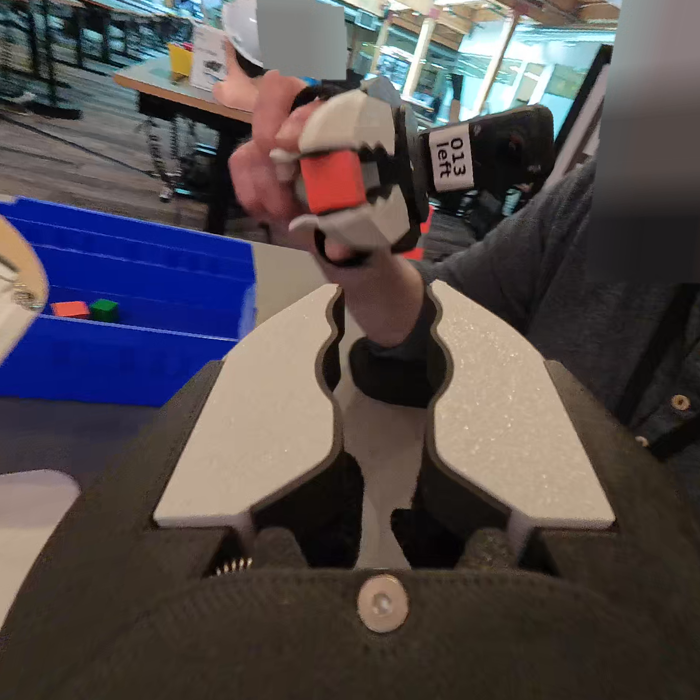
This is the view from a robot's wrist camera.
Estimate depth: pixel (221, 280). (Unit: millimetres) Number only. 552
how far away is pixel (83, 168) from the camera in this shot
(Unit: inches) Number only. 105.2
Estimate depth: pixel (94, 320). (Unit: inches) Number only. 19.2
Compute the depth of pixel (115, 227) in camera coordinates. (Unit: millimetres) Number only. 497
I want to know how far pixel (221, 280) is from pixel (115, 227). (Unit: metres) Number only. 0.130
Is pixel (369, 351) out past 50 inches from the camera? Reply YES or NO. NO
